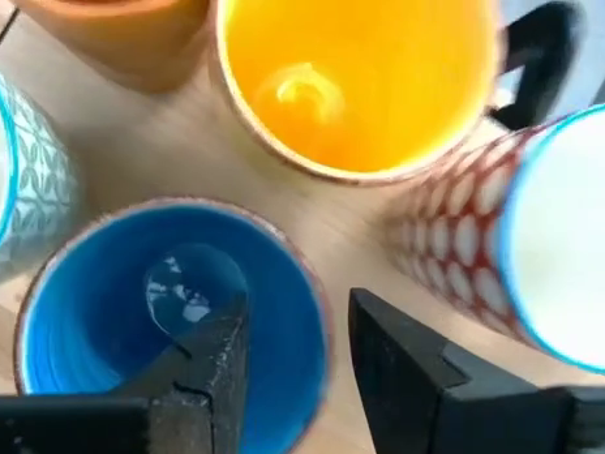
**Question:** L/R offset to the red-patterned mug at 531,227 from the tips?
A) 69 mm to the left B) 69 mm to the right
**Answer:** B

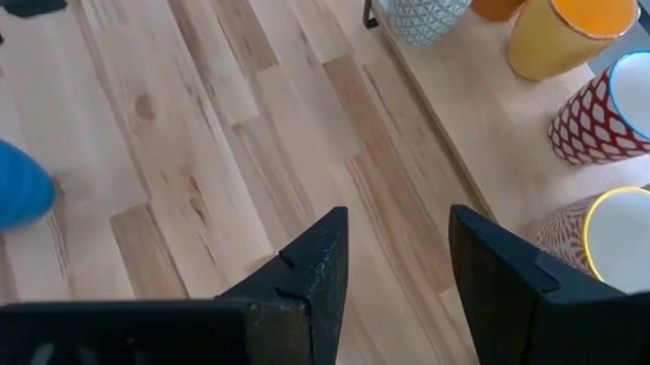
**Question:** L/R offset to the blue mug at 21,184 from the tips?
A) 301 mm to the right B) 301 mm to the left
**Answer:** B

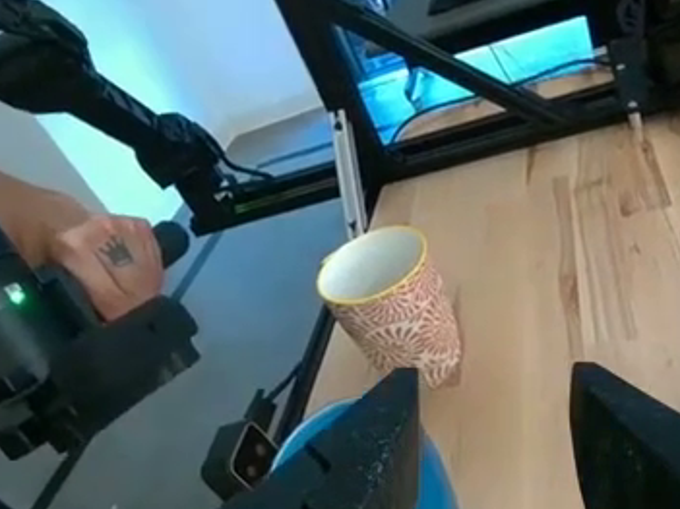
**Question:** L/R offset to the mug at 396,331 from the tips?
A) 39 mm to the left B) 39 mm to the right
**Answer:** A

